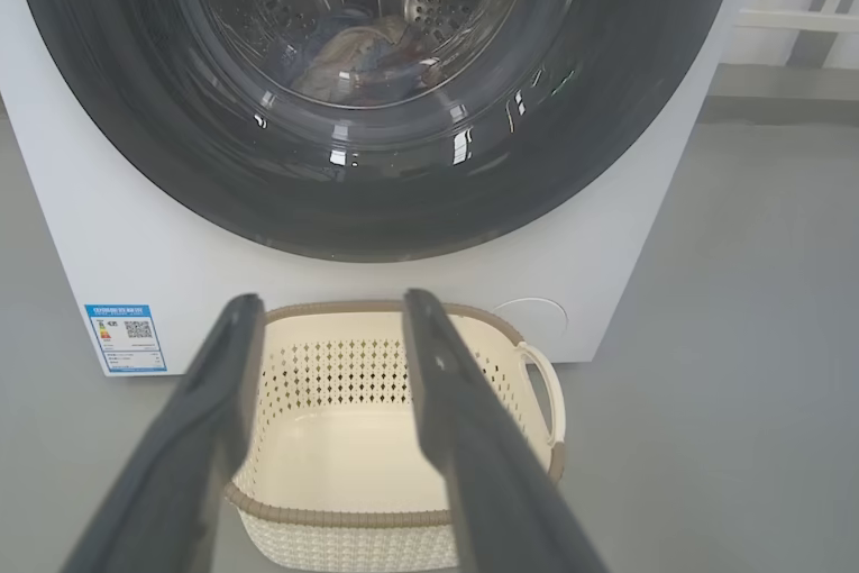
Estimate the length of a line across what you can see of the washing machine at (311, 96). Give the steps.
Real span: about 58.0 cm
Edge pixels: (3, 96), (703, 96)
Apparent span = 703 - 3 = 700 px
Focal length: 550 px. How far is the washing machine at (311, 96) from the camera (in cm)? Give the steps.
Depth = focal length * real span / apparent span = 550 * 58.0 / 700 = 45.6 cm
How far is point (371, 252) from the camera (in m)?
0.484
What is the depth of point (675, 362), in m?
0.680
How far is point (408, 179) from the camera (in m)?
0.460
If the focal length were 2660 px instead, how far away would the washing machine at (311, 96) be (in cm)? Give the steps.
Depth = focal length * real span / apparent span = 2660 * 58.0 / 700 = 220.4 cm
